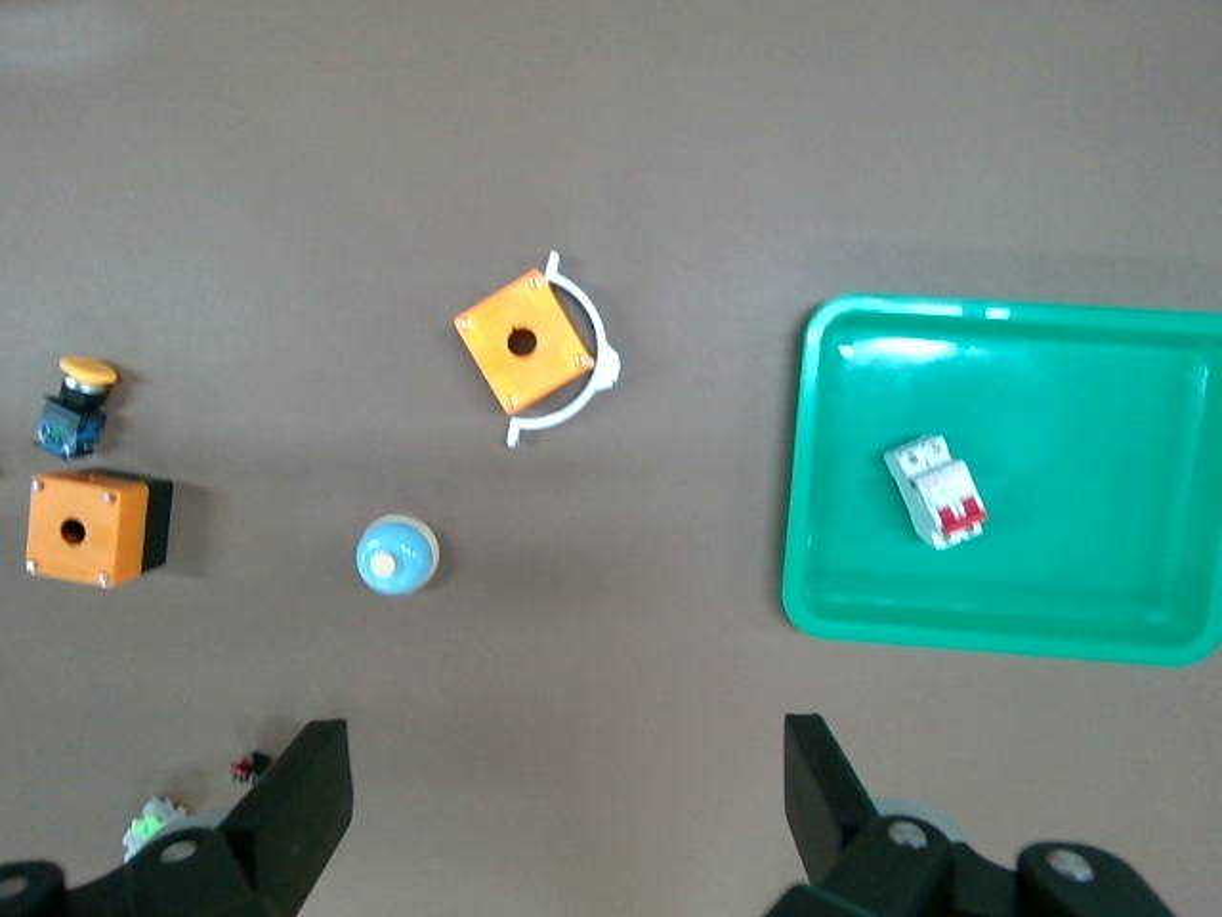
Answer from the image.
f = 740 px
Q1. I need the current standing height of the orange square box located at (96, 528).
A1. 65 millimetres

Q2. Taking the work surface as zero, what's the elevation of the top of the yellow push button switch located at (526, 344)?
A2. 64 millimetres

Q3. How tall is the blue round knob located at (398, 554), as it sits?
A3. 41 millimetres

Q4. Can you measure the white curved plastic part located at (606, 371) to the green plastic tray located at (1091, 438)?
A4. 376 millimetres

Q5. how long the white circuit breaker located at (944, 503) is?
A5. 81 millimetres

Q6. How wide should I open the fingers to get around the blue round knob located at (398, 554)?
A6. 63 millimetres

